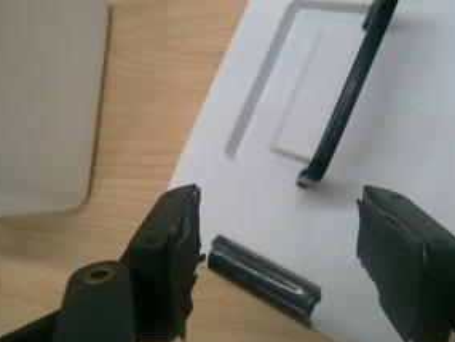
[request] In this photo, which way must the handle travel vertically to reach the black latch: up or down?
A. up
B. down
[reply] B
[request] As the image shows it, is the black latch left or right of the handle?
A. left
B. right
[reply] A
